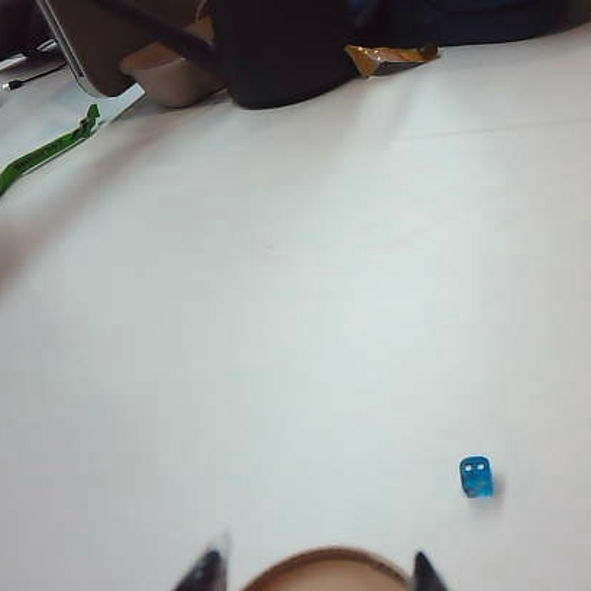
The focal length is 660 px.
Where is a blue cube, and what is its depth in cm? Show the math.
Position in the image: (477, 483)
Opposite edges: (474, 456), (478, 496)
Size in pixels = sqrt((478 - 474)**2 + (496 - 456)**2) = 40 px
Real size ~ 1.6 cm
Distance from the camera = focal length * real size / size in pixels = 660 * 1.6 / 40 = 26.4 cm
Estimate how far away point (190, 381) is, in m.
0.36
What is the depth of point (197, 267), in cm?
44.9
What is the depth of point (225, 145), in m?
0.60
